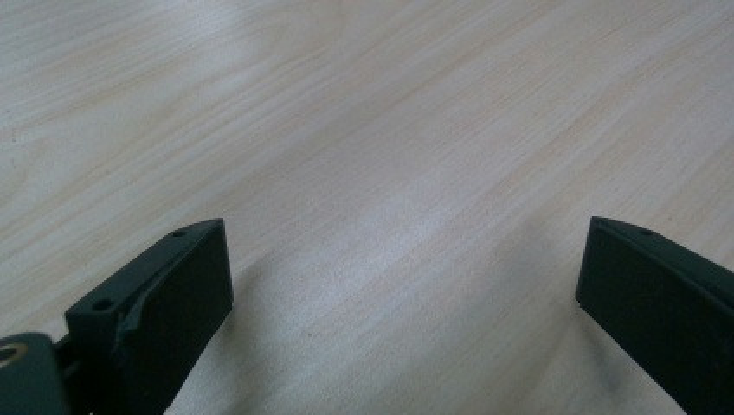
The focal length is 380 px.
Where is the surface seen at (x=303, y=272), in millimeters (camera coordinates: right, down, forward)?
(-19, 19, 111)

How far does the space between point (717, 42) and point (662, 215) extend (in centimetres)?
8.9

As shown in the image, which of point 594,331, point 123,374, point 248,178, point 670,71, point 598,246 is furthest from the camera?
point 670,71

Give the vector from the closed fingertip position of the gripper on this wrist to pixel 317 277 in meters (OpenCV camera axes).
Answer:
(-0.024, 0.013, -0.003)

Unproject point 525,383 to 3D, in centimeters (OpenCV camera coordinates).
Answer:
(4.1, 4.6, 9.8)

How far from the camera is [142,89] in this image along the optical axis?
141 mm

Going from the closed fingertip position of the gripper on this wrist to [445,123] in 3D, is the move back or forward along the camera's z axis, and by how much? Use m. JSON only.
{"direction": "forward", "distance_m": 0.021}

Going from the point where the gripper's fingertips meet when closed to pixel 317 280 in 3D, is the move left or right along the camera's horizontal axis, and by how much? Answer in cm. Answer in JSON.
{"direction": "left", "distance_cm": 2.4}

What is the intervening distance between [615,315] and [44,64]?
20.7cm

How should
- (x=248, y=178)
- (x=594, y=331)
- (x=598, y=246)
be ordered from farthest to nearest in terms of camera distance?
(x=248, y=178) > (x=594, y=331) > (x=598, y=246)

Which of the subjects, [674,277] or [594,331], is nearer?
[674,277]

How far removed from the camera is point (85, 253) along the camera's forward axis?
11.3 cm

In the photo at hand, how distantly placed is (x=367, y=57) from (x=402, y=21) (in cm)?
2.6

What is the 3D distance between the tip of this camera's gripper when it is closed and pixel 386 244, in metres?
0.005

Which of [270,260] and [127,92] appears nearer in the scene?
[270,260]

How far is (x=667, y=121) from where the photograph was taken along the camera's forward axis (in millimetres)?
135

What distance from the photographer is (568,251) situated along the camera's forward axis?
0.114m

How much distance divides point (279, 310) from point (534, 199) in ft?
0.283

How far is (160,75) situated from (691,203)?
193 millimetres

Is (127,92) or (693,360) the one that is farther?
(127,92)

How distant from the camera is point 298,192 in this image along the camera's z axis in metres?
0.122

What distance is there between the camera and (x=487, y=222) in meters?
0.118

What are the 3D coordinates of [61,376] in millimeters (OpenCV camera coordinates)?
(-40, 22, 49)

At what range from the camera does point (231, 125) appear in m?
0.134

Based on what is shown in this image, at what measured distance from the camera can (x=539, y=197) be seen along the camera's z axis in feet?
0.400

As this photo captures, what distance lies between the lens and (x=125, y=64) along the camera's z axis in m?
0.146

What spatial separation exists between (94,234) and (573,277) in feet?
0.480
